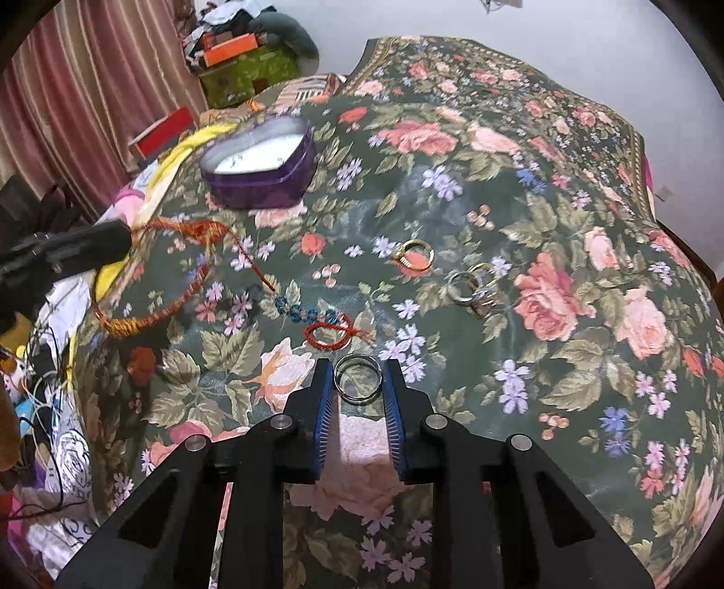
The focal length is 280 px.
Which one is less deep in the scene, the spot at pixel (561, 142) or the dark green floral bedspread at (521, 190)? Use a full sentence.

Between the spot at pixel (561, 142) and the dark green floral bedspread at (521, 190), the one that comes first in depth is the dark green floral bedspread at (521, 190).

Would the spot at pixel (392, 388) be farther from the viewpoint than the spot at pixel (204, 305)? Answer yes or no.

No

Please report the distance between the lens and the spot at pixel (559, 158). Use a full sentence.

The estimated depth of the spot at pixel (559, 158) from the camera is 0.273 metres.

